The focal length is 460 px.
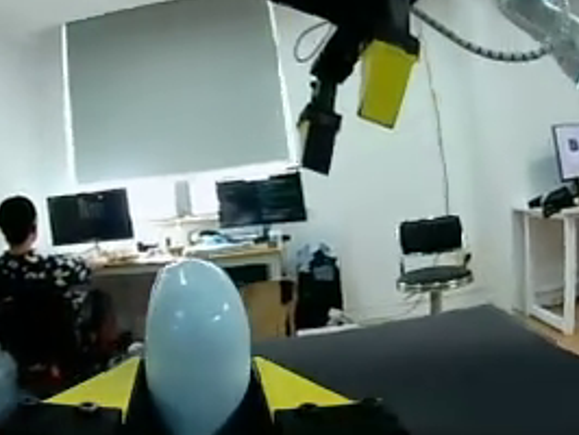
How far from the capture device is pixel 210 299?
0.111 meters

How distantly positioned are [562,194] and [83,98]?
3132 millimetres

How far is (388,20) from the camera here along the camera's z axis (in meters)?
0.250

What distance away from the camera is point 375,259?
300.1 cm

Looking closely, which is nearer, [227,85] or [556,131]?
[556,131]

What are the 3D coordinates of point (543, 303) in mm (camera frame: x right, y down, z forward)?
(1739, 587, 2732)

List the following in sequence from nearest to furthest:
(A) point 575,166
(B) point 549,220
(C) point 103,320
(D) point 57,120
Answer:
(C) point 103,320
(A) point 575,166
(B) point 549,220
(D) point 57,120

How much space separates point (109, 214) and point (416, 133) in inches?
82.10

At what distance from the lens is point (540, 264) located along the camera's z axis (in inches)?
107.18

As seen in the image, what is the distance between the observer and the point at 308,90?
117.01 inches

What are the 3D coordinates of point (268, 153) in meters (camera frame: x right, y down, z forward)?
(-0.131, -0.417, 2.974)

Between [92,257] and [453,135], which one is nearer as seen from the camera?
[92,257]

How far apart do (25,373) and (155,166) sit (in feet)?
5.232

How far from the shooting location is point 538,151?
9.291ft

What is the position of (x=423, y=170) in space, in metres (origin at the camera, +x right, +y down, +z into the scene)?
(0.913, -0.301, 3.008)

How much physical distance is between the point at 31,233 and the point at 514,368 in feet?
6.515

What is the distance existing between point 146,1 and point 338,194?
1876 millimetres

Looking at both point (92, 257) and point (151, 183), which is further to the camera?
point (151, 183)

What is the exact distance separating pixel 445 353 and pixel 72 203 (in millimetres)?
2630

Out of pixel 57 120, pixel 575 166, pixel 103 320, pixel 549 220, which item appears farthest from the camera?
pixel 57 120

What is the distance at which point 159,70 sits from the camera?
9.604 ft

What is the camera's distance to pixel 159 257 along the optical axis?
7.988ft

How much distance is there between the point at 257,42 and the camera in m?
2.953
